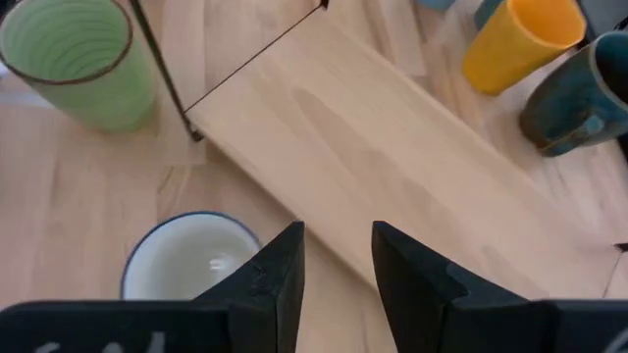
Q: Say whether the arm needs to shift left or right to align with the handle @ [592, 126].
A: right
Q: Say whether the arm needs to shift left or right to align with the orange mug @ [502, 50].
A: right
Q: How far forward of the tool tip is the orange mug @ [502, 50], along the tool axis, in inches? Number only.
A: 11.1
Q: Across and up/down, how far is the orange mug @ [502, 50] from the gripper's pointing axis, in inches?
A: right by 7.9, then up by 2.6
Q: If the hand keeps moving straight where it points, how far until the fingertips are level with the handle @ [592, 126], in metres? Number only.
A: 0.195
